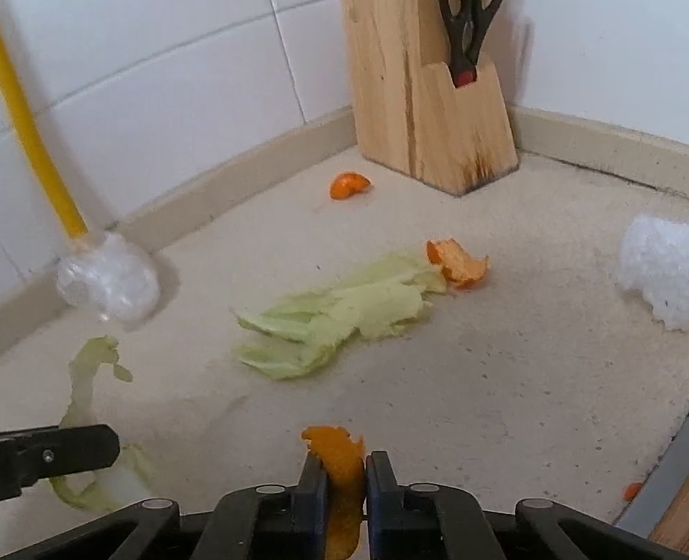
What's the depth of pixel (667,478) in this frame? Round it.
Maybe 0.17 meters.
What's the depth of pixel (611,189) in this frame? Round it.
Maybe 0.38 meters.
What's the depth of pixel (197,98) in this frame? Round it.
Maybe 0.46 meters.
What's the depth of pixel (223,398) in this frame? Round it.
Maybe 0.29 meters.
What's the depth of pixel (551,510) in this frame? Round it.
Maybe 0.08 meters.
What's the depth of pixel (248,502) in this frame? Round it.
Maybe 0.09 meters.
